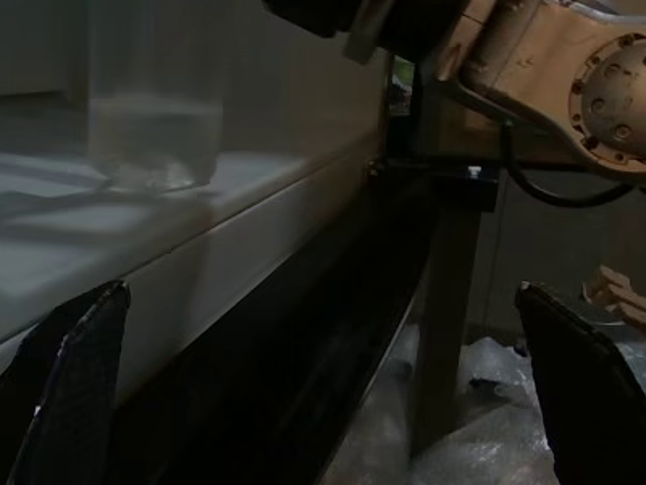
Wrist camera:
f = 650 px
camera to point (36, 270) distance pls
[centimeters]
17.2 centimeters
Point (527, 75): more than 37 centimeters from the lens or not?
no
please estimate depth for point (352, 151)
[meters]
0.494 meters
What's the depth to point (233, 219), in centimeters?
27.6 centimeters
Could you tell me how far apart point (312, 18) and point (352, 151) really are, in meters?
0.243 meters
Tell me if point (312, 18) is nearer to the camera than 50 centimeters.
yes
